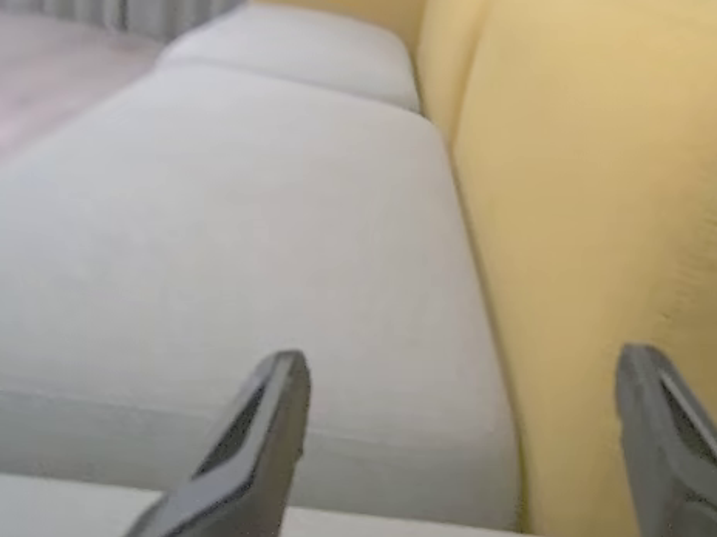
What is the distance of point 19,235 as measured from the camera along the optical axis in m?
0.671

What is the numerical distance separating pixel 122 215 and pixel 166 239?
0.190 feet

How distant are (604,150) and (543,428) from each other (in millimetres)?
227

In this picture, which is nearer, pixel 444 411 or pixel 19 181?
pixel 444 411

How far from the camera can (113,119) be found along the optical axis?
1.032 m

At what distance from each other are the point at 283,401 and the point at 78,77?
8.980ft

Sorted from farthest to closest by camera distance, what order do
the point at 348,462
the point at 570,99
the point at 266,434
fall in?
the point at 570,99 → the point at 348,462 → the point at 266,434

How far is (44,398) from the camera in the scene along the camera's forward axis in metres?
0.527

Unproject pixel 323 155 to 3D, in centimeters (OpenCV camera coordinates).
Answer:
(-4.4, -15.1, 104.2)

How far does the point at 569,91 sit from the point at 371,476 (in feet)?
1.422

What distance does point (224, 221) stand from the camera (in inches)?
29.61

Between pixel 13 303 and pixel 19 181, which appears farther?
pixel 19 181

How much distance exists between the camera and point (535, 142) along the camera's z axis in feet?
2.686

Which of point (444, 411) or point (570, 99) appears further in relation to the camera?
point (570, 99)

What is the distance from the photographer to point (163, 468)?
525 millimetres

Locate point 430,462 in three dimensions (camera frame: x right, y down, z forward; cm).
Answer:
(5.2, 14.1, 54.3)

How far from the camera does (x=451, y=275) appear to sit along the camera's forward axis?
792 millimetres

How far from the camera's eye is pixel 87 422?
52.5 cm

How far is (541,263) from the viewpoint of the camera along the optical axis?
0.681m

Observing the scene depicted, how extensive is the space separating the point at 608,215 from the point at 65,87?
2.265 m

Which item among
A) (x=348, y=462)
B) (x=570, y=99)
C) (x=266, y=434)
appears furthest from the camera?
(x=570, y=99)

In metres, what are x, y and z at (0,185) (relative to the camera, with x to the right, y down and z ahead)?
(-0.340, -0.078, 0.781)

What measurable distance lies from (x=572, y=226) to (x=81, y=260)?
402 mm
